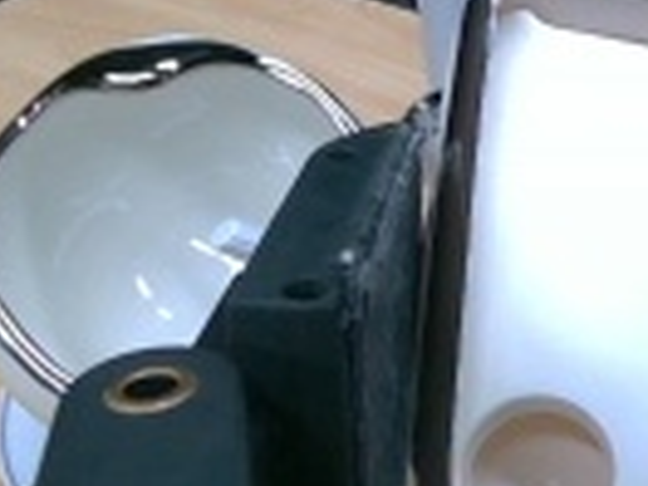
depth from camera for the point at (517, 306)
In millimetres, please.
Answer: Depth: 93 millimetres.
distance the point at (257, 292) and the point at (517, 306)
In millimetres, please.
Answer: It's about 27 millimetres.
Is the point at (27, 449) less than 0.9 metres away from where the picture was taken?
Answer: Yes.
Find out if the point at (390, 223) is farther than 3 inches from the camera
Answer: Yes.
